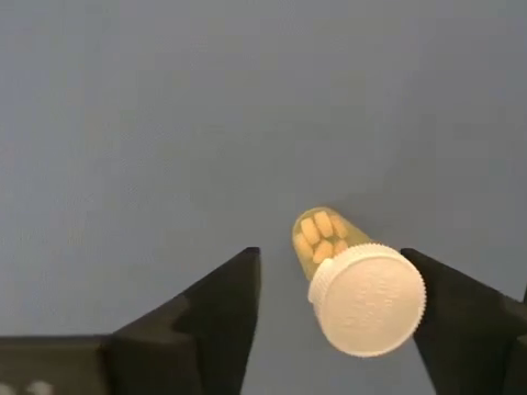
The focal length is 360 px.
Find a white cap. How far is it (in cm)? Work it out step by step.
Pixel: (367, 297)
Endpoints: (319, 324), (419, 274)
Size in the image = √((419 - 319)² + (324 - 274)²) = 112 px
Actual size ≈ 2.7 cm
Distance from the camera = focal length × actual size / size in the image = 360 × 2.7 / 112 = 8.7 cm
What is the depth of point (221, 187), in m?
0.134
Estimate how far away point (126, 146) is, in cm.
12.6
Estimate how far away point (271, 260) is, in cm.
14.3
